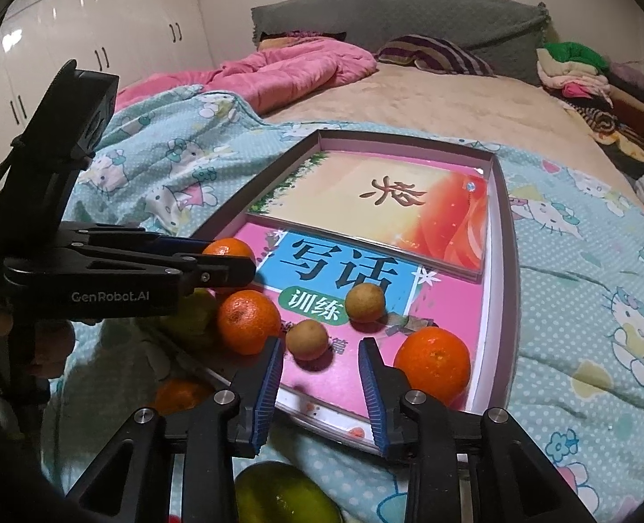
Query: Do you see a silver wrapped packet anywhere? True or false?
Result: false
